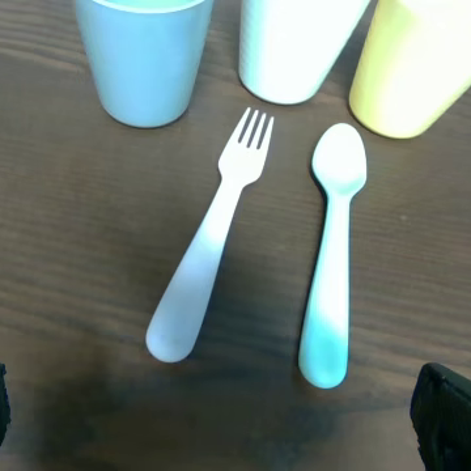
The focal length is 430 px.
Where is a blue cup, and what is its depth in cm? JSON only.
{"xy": [144, 34], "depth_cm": 19.7}
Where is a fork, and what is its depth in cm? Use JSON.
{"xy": [173, 329], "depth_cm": 19.4}
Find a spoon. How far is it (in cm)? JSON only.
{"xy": [339, 161], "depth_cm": 25.3}
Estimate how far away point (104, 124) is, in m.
0.260
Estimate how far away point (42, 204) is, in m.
0.226
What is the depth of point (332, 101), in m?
0.296
